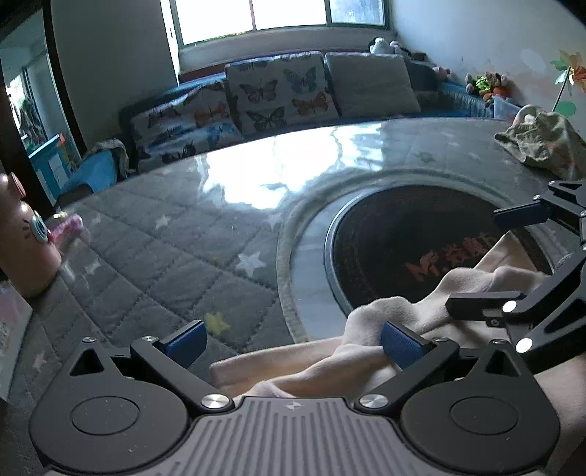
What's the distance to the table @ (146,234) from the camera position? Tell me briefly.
Close to 0.270 m.

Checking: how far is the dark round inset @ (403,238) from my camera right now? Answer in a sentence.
Its depth is about 0.230 m.

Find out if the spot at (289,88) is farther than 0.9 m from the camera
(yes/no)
yes

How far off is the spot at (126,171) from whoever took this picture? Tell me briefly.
Somewhere near 1.233 m.

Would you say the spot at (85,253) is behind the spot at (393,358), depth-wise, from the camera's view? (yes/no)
yes

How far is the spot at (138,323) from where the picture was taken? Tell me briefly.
0.186 m.

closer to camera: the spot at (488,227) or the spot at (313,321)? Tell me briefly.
The spot at (313,321), by the look of it.

